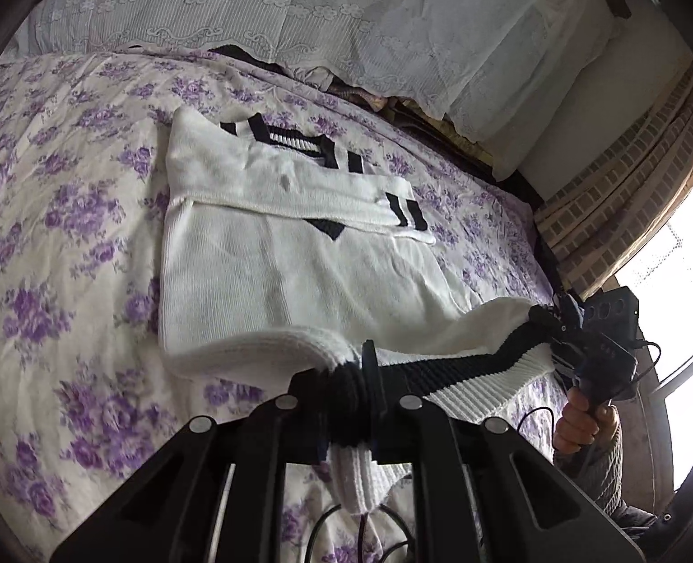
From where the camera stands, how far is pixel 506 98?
1.939 ft

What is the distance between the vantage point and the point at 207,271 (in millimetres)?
194

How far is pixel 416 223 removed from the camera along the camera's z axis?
0.400m

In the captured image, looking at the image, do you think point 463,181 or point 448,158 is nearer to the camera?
point 463,181

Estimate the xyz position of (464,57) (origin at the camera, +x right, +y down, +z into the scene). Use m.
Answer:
(0.289, -0.551, 0.470)

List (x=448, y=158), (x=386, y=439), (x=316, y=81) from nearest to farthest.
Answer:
(x=386, y=439) < (x=316, y=81) < (x=448, y=158)

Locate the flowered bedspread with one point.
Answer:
(71, 256)

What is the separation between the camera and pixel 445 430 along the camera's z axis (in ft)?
0.218

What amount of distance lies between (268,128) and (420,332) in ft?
1.170

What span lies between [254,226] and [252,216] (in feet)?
0.041

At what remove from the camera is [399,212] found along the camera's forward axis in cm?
39.0

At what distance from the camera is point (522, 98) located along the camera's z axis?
1.949ft

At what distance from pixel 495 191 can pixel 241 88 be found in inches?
29.30

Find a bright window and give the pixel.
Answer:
(676, 274)

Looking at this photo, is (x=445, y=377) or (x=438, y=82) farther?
(x=438, y=82)

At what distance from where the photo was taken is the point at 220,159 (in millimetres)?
254

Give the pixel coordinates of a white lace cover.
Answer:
(396, 34)

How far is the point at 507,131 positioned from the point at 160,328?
1.017 m

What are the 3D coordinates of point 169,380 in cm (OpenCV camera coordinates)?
(-11.1, 6.2, 14.0)

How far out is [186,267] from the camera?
18.6 centimetres

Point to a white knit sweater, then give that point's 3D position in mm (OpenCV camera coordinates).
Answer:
(278, 251), at (-60, -27, 242)
